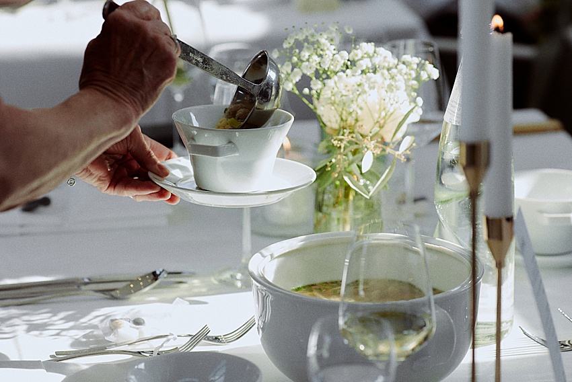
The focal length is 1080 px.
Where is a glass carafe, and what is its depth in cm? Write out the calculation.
Position in the image: (461, 225)
Endpoints: (461, 64), (493, 342)
Apparent size = sqrt((493 - 461)^2 + (342 - 64)^2) = 280 px
Real size ≈ 28.6 cm
Depth = focal length * real size / apparent size = 1080 * 28.6 / 280 = 110.3 cm
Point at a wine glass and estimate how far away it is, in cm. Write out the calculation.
Position in the image: (429, 105)
Endpoints: (411, 205), (424, 41)
Apparent size = sqrt((424 - 411)^2 + (205 - 41)^2) = 165 px
Real size ≈ 21.4 cm
Depth = focal length * real size / apparent size = 1080 * 21.4 / 165 = 140.1 cm
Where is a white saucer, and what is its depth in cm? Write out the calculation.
Position in the image: (267, 196)
Endpoints: (151, 179), (314, 179)
Apparent size = 314 - 151 = 163 px
Real size ≈ 16.8 cm
Depth = focal length * real size / apparent size = 1080 * 16.8 / 163 = 111.3 cm
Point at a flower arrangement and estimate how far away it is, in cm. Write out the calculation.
Position in the image: (354, 103)
Endpoints: (325, 28), (387, 181)
Apparent size = sqrt((387 - 325)^2 + (181 - 28)^2) = 165 px
Real size ≈ 18.6 cm
Depth = focal length * real size / apparent size = 1080 * 18.6 / 165 = 121.7 cm
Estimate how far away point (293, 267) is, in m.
1.013
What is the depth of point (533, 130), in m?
1.708
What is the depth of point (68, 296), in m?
1.158
